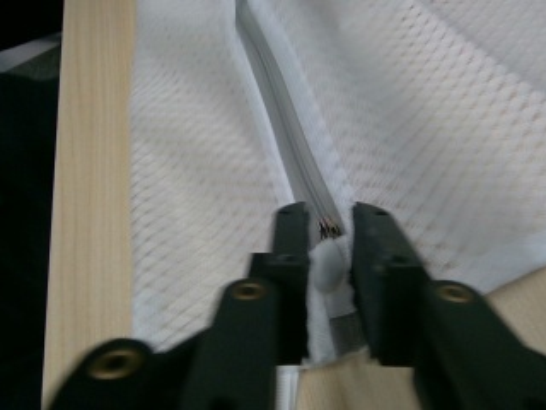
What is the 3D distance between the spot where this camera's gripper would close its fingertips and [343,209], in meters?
0.02

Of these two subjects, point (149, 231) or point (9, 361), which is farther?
point (9, 361)

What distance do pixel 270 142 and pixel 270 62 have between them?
0.156ft

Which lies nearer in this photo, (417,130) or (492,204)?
(492,204)

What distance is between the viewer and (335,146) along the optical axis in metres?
0.15

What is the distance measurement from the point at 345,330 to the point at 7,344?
236 mm

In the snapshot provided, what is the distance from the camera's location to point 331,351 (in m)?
0.11

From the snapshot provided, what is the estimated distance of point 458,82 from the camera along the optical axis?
164mm

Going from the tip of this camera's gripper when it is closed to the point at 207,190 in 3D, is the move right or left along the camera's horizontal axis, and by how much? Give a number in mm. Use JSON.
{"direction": "left", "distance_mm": 44}

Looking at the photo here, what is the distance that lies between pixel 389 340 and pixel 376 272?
0.54 inches

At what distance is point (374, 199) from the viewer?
13.4cm

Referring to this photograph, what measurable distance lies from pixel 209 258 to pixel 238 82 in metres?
0.09

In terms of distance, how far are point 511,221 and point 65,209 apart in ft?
0.63

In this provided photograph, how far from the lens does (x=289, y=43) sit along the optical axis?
184 millimetres

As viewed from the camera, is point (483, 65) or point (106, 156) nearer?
point (483, 65)

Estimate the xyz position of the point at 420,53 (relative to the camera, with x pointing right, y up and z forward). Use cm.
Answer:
(7.2, 7.4, 17.7)

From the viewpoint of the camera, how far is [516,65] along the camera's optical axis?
0.523 feet

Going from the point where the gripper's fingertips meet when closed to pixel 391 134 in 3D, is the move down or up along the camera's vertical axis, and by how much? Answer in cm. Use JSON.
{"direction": "up", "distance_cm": 3.7}

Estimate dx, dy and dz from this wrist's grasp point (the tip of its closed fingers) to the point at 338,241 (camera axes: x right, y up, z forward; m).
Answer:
(0.006, -0.005, 0.008)

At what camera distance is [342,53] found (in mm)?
183

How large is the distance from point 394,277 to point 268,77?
13.8 centimetres

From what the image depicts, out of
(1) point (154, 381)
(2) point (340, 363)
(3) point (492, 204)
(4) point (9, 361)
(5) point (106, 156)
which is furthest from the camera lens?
(4) point (9, 361)

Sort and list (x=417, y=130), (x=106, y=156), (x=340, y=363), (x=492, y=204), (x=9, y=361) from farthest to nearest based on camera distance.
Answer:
(x=9, y=361) > (x=106, y=156) > (x=417, y=130) > (x=492, y=204) > (x=340, y=363)

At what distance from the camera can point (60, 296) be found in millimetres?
159

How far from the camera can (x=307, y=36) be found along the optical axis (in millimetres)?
186

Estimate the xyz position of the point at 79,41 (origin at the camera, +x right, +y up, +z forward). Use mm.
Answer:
(-126, 106, 247)

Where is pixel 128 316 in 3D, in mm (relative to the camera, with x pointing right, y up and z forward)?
(-56, -44, 147)
